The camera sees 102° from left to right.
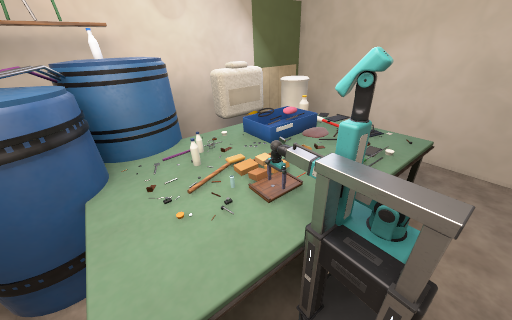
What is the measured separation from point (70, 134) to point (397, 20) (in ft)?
13.135

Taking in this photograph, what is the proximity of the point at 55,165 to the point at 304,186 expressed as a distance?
164.5 cm

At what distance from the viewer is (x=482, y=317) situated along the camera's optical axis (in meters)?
1.394

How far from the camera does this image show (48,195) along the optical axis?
1.285m

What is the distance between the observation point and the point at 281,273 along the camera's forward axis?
5.672ft

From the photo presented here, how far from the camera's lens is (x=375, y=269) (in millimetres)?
757

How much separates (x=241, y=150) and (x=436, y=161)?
2.977m

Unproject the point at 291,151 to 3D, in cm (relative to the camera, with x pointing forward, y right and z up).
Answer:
(114.5, 19.7, 4.7)

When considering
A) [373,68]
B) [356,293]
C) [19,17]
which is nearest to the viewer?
[373,68]

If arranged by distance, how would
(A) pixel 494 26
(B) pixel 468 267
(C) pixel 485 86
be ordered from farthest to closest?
1. (C) pixel 485 86
2. (A) pixel 494 26
3. (B) pixel 468 267

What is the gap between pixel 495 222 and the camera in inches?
82.91

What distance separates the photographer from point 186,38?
302.8 cm

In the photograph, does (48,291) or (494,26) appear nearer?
(48,291)

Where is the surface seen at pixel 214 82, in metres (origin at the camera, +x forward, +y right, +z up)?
(2.930, -0.588, 1.098)

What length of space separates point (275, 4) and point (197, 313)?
4.461 metres

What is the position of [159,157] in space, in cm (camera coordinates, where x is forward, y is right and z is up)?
(209.5, -97.8, 2.5)

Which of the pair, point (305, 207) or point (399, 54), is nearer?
point (305, 207)

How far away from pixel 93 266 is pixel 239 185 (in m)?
0.948

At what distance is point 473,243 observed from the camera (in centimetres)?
190.1

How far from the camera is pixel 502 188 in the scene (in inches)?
101.39

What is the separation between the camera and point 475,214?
87.16 inches

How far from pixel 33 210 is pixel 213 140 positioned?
1540mm

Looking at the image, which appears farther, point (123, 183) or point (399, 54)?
point (399, 54)
